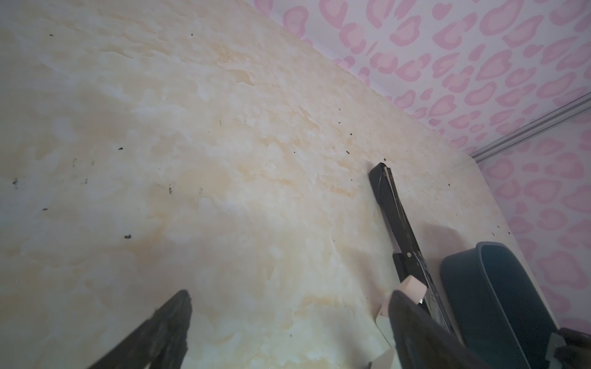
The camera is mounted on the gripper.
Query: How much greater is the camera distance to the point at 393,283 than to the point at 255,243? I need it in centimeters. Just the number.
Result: 7.1
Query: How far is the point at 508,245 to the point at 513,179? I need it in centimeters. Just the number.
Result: 26.5
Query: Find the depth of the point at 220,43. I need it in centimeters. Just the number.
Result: 32.4
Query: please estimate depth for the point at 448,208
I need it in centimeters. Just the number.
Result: 46.9
